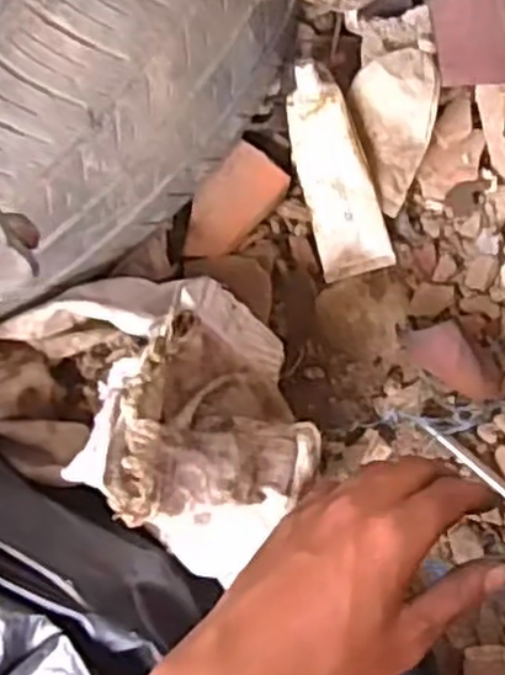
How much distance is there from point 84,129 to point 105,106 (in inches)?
0.58

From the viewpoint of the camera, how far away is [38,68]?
1.297 ft

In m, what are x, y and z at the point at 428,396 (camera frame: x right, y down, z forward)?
(0.112, 0.037, 0.530)

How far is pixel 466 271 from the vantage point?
20.75 inches

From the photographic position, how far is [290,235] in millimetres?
552

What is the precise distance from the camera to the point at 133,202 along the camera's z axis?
47.0 centimetres

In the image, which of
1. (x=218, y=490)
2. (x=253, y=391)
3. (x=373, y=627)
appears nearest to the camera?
(x=373, y=627)

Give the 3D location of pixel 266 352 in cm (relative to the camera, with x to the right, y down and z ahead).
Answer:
(1.0, 0.9, 51.6)

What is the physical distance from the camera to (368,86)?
50.9cm

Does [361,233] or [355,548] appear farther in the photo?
[361,233]

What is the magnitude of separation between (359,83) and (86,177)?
17.9 cm

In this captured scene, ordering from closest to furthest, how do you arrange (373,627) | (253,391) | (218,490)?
(373,627), (218,490), (253,391)

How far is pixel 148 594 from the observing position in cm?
44.5

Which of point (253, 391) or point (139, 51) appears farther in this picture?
point (253, 391)

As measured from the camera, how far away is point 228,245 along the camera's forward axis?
54.3cm

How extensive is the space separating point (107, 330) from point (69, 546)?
123 mm

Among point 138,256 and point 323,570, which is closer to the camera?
point 323,570

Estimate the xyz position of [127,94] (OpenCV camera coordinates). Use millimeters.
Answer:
(-58, -116, 420)

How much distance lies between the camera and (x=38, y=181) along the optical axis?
1.390ft

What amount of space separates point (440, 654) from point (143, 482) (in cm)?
24.3

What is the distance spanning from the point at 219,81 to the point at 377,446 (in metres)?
0.237

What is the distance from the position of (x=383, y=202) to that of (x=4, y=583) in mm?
298

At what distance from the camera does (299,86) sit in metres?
0.497
